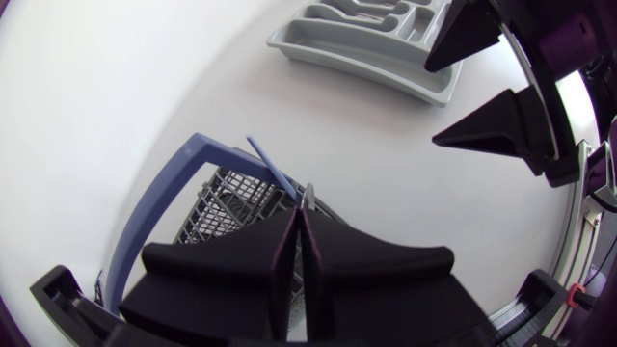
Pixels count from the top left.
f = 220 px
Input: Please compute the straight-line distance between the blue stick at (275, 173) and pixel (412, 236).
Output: 18.3 cm.
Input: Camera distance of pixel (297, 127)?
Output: 35.4 cm.
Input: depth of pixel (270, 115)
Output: 39.2 cm.
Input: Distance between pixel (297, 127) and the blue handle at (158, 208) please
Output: 27.5 cm.
